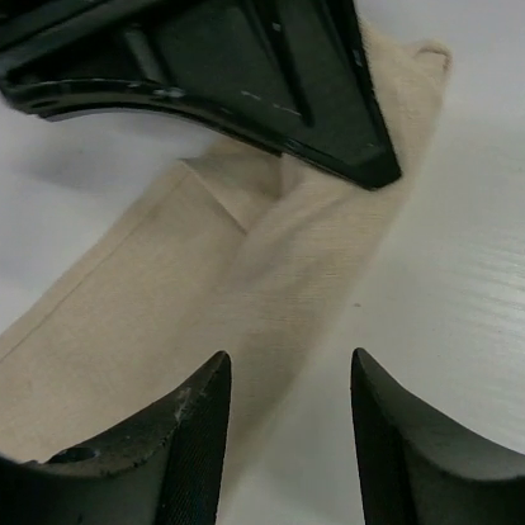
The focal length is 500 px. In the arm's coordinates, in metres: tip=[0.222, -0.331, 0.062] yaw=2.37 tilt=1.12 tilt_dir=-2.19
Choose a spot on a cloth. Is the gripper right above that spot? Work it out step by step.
Cloth: at (241, 251)
Spot straight below the gripper: (324, 371)
Error right in the picture ≈ -0.028 m
Error up in the picture ≈ 0.046 m
Picture right, in the arm's axes = (cos(yaw), sin(yaw)) = (cos(2.37), sin(2.37)) = (-0.717, 0.697)
Picture up, in the arm's axes = (-sin(yaw), cos(yaw)) = (-0.697, -0.717)
Move = error right · picture right + error up · picture up = -0.028 · (-0.717, 0.697) + 0.046 · (-0.697, -0.717) = (-0.012, -0.052) m
New position = tip + move = (0.222, -0.331) + (-0.012, -0.052) = (0.210, -0.383) m
Distance to move = √((-0.012)² + (-0.052)²) = 0.053 m
Lined up (within 0.02 m)? 0.053 ≥ 0.02, so no
